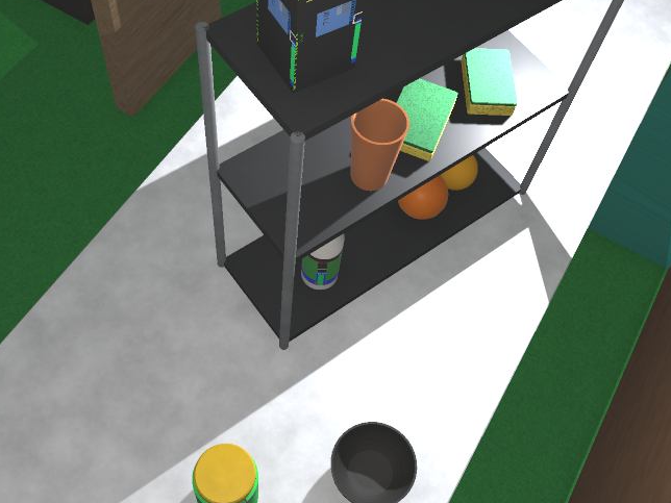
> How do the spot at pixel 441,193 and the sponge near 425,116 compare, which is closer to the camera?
the sponge near 425,116
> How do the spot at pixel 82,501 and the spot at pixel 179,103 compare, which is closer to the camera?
the spot at pixel 82,501
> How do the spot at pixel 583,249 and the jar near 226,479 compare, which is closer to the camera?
the jar near 226,479
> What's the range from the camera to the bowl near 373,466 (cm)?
Maybe 116.1 cm.
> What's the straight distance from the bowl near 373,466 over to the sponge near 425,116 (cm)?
About 49.2 cm.
